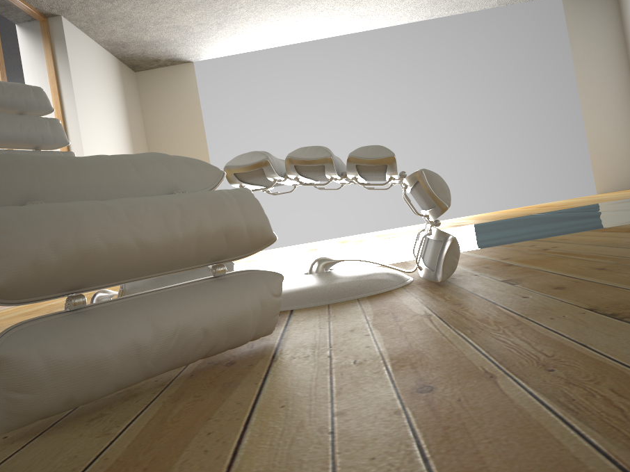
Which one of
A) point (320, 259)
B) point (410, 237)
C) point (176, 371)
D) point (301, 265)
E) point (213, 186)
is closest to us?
point (176, 371)

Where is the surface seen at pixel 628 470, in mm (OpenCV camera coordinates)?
(220, 165, 441)

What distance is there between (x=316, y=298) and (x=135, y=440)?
0.93 metres

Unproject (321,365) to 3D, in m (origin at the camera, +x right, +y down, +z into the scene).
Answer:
(0.01, 0.19, 0.92)

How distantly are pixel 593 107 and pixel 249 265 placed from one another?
17.2 feet

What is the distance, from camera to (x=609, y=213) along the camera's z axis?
11.0 ft

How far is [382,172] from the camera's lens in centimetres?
160

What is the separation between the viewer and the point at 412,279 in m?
1.81

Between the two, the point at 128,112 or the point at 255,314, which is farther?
the point at 128,112

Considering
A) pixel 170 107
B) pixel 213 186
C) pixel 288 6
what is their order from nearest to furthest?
pixel 213 186, pixel 288 6, pixel 170 107

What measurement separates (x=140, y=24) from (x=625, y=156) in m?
5.76

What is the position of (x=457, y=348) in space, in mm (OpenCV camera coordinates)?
(202, 160, 884)

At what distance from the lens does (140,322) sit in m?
0.91

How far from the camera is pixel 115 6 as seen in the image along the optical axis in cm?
546

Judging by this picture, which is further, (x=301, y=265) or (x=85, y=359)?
(x=301, y=265)

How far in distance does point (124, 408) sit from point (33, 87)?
202 centimetres

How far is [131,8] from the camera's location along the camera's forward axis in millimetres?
5571

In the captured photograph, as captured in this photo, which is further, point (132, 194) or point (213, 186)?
point (213, 186)

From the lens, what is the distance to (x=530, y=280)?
4.64 ft

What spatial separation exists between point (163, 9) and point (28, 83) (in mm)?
1493

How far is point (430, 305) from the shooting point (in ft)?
4.26

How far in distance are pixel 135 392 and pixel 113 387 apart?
0.09 metres

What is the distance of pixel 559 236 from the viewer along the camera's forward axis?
2.48 metres
